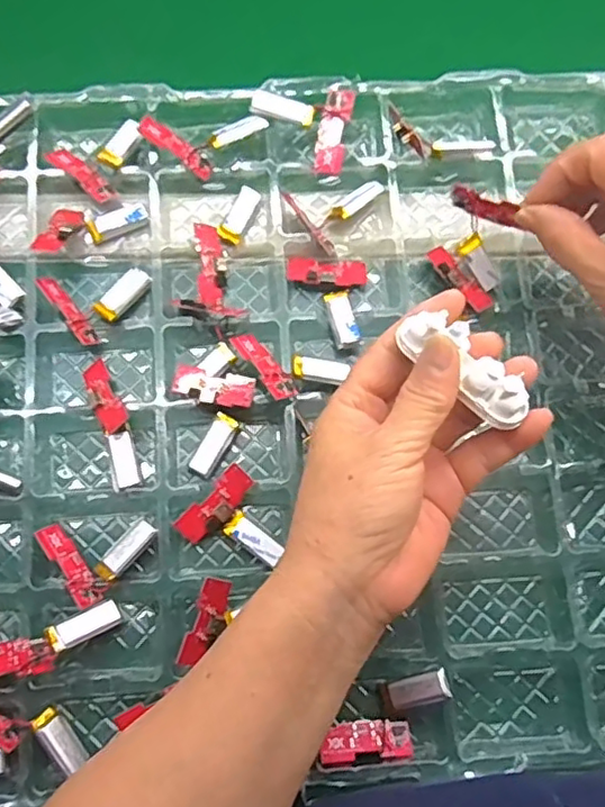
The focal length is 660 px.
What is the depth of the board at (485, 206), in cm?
34.0
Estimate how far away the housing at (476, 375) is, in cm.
27.0
